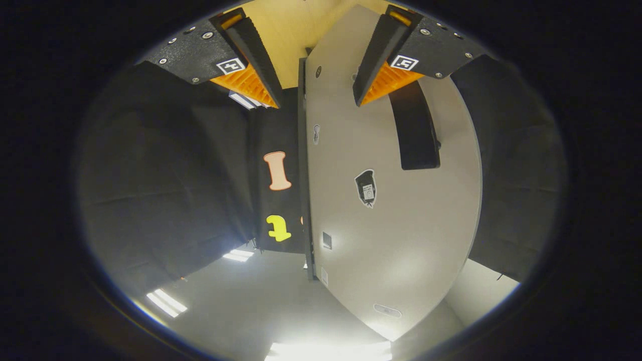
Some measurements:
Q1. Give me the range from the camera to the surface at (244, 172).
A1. approximately 1.020 metres

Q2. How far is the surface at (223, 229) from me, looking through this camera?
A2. approximately 0.883 metres

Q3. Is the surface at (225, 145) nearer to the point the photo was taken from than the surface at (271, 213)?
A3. yes

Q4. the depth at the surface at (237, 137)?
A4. approximately 0.976 metres

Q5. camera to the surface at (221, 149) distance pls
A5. approximately 0.902 metres

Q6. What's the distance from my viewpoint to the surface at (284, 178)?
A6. approximately 1.053 metres

